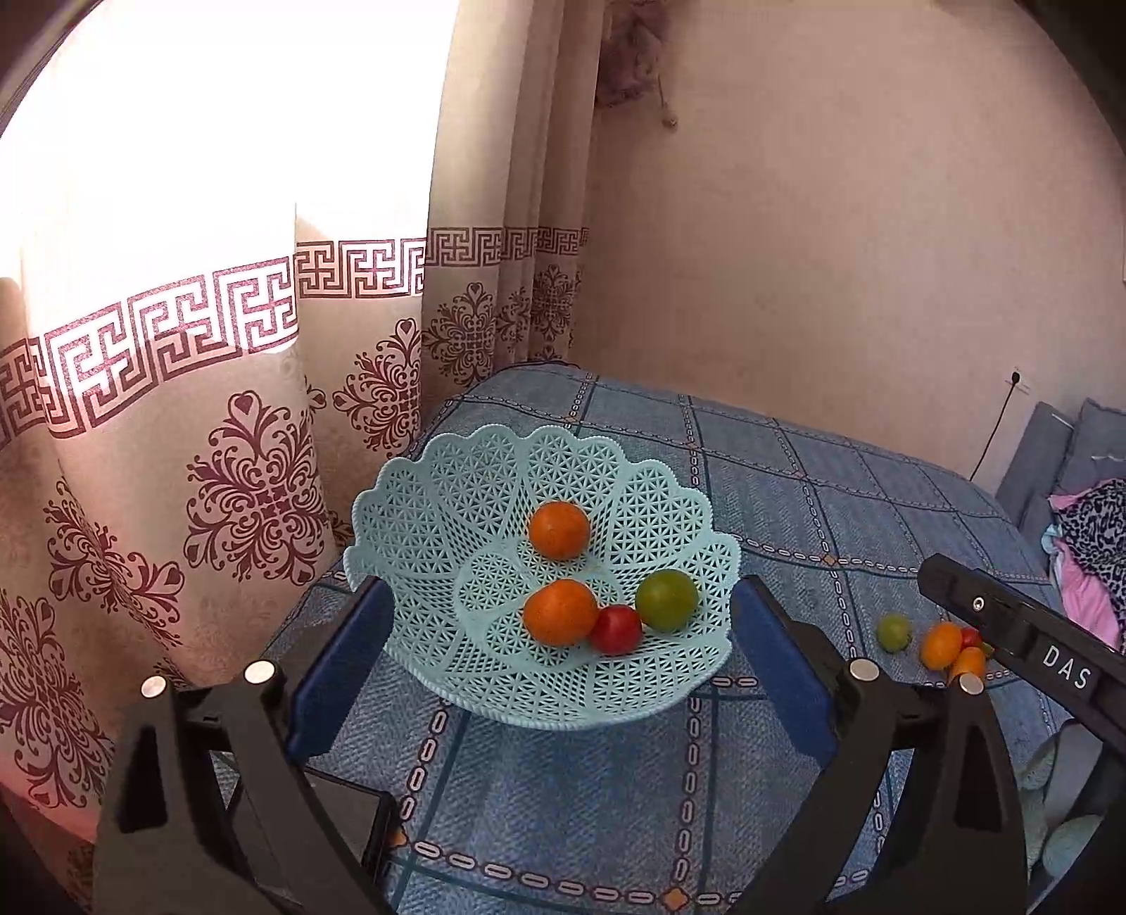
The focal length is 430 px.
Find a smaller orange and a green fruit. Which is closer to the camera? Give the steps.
Smaller orange: at (561, 526), depth ≈ 26.0 cm
Green fruit: at (666, 598), depth ≈ 21.1 cm
Compare the depths: 21.1 < 26.0
Closer to the camera: green fruit
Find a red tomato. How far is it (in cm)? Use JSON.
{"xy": [616, 633], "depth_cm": 21.3}
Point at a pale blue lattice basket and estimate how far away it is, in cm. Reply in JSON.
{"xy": [440, 526], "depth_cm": 26.5}
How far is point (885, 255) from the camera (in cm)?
82.1
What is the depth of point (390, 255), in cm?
29.3
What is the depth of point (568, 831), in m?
0.14
